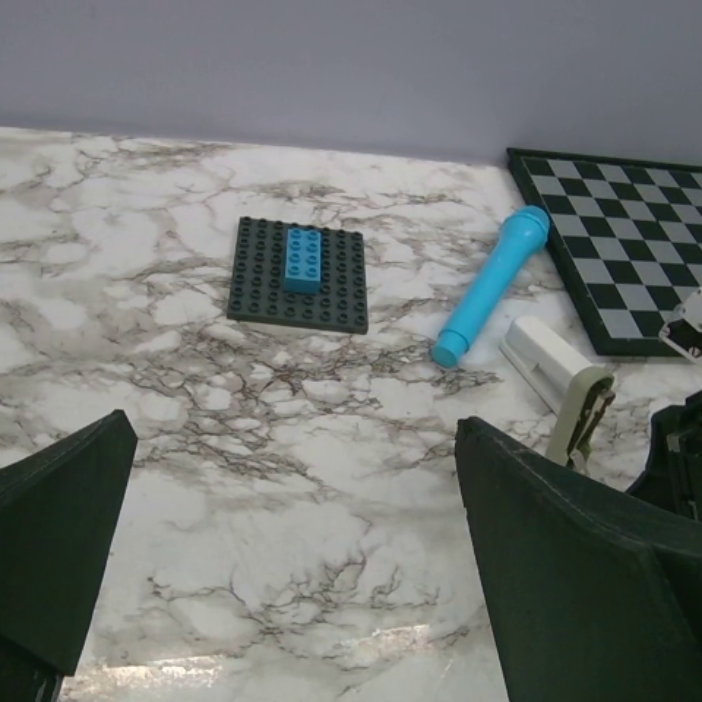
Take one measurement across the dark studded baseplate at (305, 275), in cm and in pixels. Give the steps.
True span ≈ 12.5 cm
Edges: (233, 267), (364, 283)
Apparent span = √((364 - 233)² + (283 - 267)²) = 132 px
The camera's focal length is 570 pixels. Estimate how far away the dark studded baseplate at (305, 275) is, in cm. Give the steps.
Distance = focal length × true span / apparent span = 570 × 12.5 / 132 = 54.0 cm
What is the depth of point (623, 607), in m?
0.069
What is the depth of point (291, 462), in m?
0.440
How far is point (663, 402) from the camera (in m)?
0.539
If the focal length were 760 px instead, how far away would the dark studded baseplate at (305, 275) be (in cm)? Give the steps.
Distance = focal length × true span / apparent span = 760 × 12.5 / 132 = 72.0 cm
